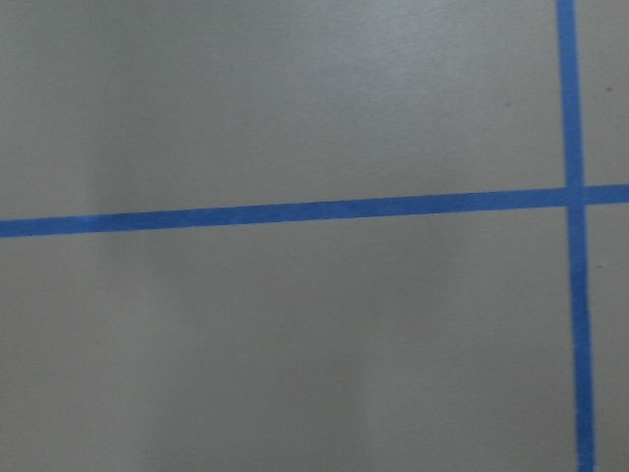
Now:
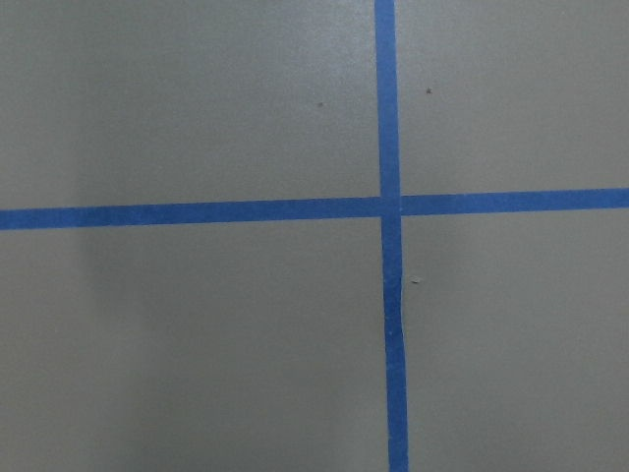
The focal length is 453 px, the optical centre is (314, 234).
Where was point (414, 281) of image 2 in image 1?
[599, 266]
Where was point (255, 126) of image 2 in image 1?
[447, 125]
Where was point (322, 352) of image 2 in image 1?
[512, 332]
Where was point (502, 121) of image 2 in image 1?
out of view
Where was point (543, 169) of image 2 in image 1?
out of view
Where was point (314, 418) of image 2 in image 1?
[505, 392]
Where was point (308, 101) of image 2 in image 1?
[495, 101]
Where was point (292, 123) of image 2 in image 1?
[481, 121]
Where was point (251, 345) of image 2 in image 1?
[446, 325]
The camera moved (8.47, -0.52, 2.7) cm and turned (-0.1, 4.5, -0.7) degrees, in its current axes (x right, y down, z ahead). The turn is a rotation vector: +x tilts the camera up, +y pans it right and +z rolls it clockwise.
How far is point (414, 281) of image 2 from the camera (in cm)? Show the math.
In image 1: (599, 266)
Lens distortion: small
Without the rotation = (599, 266) rotated by (0.1, -4.5, 0.7) degrees = (551, 267)
Parallax in x = 551 - 414 = 137 px
Pixels from centre = 551 - 314 = 237 px
Depth = (focal length × move right - pixels from centre × move ahead) / parallax = (453 × 8.47 - 237 × 2.7) / 137 = (3836.91 - 639.9) / 137 = 3197.01 / 137 = 23.3 cm
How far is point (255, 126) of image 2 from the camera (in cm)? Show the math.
In image 1: (447, 125)
Lens distortion: small
Without the rotation = (447, 125) rotated by (0.1, -4.5, 0.7) degrees = (410, 128)
Parallax in x = 410 - 255 = 155 px
Pixels from centre = 410 - 314 = 96 px
Depth = (focal length × move right - pixels from centre × move ahead) / parallax = (453 × 8.47 - 96 × 2.7) / 155 = (3836.91 - 259.2) / 155 = 3577.71 / 155 = 23.1 cm
